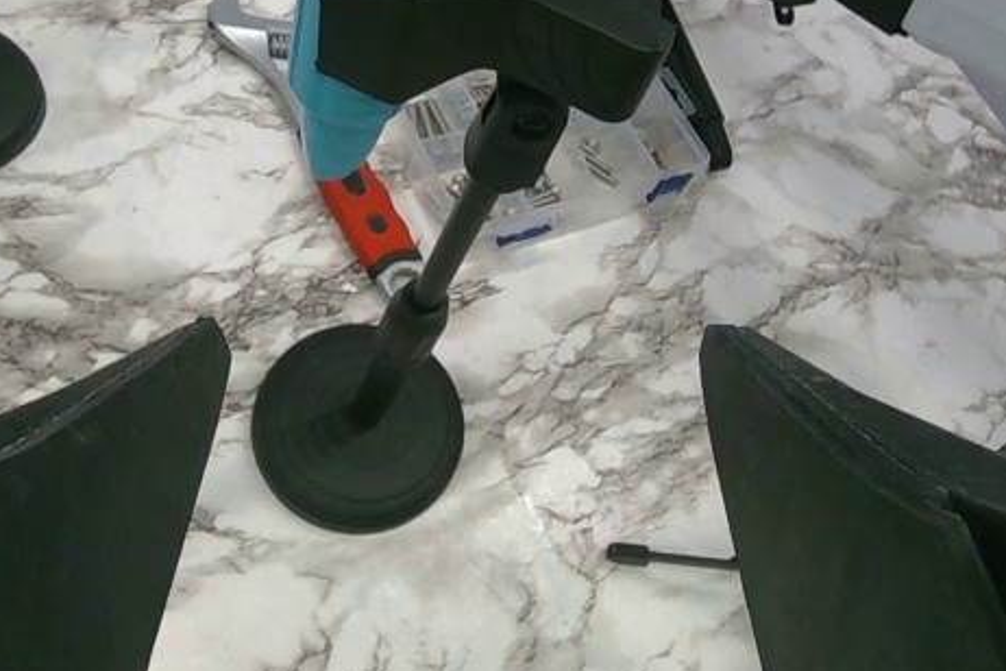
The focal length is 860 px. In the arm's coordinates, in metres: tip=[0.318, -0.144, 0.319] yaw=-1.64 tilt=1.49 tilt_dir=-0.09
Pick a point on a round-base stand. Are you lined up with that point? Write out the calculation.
Round-base stand: at (351, 480)
Going straight down, the gripper lands at: (281, 643)
Offset right in the picture: about 0.022 m
Offset up in the picture: about 0.073 m
Picture right, in the arm's axes = (cos(yaw), sin(yaw)) = (cos(-1.64), sin(-1.64)) = (-0.069, -0.998)
Picture up, in the arm's axes = (-sin(yaw), cos(yaw)) = (0.998, -0.069)
Move = offset right * picture right + offset up * picture up = 0.022 * (-0.069, -0.998) + 0.073 * (0.998, -0.069) = (0.071, -0.027) m
Goal = tip + move = (0.318, -0.144) + (0.071, -0.027) = (0.389, -0.171) m
Length of the move = sqrt(0.071^2 + (-0.027)^2) = 0.076 m
Lined up (within 0.02 m)? 0.076 >= 0.02, so no
